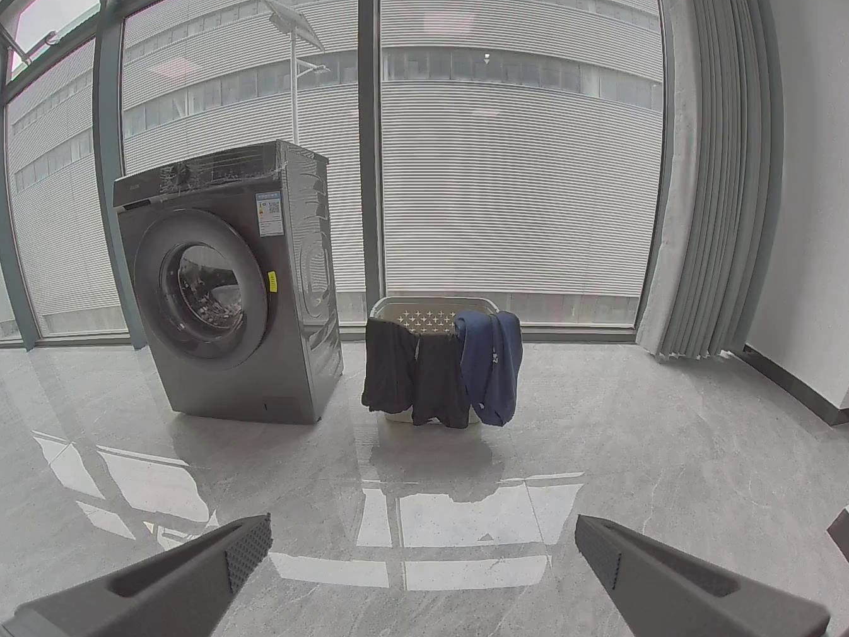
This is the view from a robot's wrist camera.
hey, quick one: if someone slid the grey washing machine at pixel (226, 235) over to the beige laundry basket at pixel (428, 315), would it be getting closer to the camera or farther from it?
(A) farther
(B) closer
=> A
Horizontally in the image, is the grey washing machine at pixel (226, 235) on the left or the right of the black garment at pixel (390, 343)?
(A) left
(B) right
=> A
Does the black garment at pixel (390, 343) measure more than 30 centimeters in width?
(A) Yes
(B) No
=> B
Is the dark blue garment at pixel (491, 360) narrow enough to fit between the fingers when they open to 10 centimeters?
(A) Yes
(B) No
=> B
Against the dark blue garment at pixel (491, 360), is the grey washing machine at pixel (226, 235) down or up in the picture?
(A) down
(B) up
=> B
